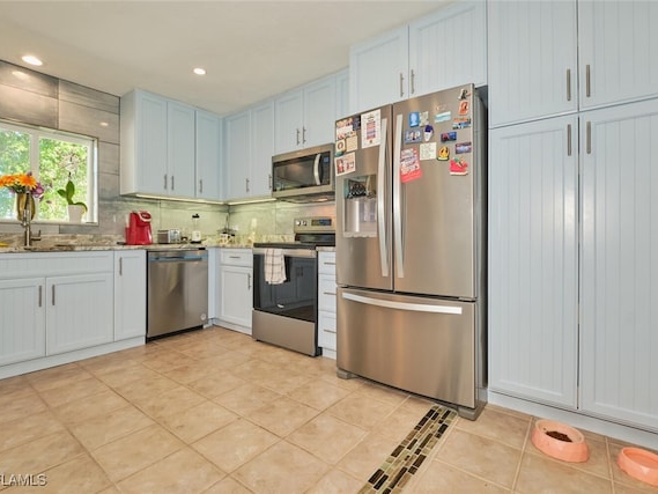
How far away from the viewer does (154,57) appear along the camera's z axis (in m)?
2.79

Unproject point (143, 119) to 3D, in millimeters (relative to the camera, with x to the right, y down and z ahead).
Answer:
(-1853, -1277, 3454)

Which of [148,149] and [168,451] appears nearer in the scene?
[168,451]

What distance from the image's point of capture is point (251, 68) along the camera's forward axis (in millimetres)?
3010

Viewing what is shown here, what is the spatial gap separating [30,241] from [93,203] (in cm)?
69

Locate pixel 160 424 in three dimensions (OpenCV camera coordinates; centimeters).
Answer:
(-89, 93, 181)

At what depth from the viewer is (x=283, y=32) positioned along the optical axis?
246 centimetres

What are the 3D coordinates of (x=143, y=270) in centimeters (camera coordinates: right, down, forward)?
(-171, 21, 318)

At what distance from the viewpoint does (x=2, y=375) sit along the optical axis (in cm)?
244

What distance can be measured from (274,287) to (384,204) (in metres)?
1.43

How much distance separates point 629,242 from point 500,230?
558mm

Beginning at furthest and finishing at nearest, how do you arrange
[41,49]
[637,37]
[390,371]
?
[41,49] → [390,371] → [637,37]

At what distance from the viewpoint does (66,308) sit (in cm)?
270

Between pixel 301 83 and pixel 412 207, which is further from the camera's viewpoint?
pixel 301 83

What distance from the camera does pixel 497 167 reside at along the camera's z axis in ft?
6.21

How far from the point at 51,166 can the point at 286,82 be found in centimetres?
235

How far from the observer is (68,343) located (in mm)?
2704

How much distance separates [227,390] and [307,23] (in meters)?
2.51

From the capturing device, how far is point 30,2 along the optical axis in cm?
216

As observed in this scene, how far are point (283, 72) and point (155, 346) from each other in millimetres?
2744

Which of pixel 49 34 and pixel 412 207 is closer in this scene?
pixel 412 207

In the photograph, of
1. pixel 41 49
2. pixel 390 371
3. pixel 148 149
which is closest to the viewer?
pixel 390 371

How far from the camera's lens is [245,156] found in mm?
3900
